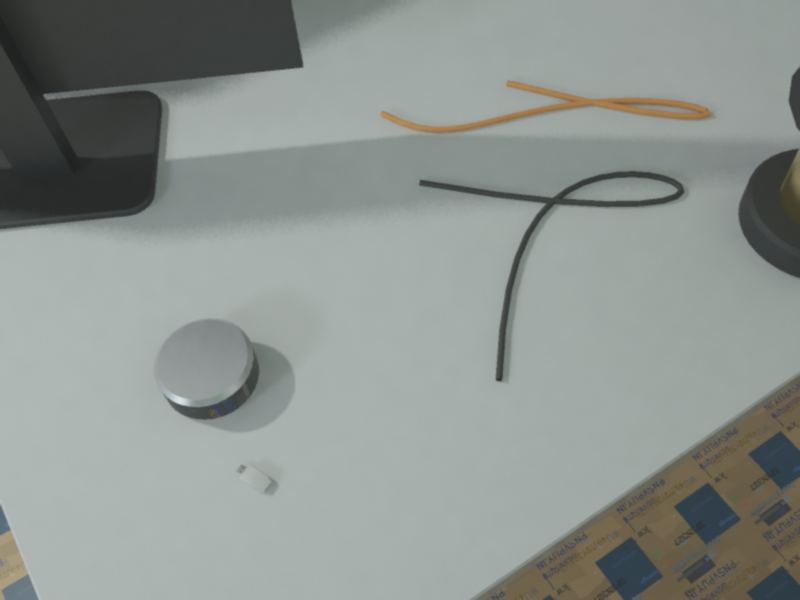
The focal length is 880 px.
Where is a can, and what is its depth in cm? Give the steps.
Position in the image: (206, 369)
Endpoints: (160, 388), (253, 349)
Size in the image = sqrt((253 - 160)**2 + (388 - 349)**2) = 101 px
True size ~ 8.3 cm
Distance from the camera = focal length * true size / size in the image = 880 * 8.3 / 101 = 72.3 cm
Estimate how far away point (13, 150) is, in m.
0.855
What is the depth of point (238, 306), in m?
0.807
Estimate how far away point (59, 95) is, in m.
0.969
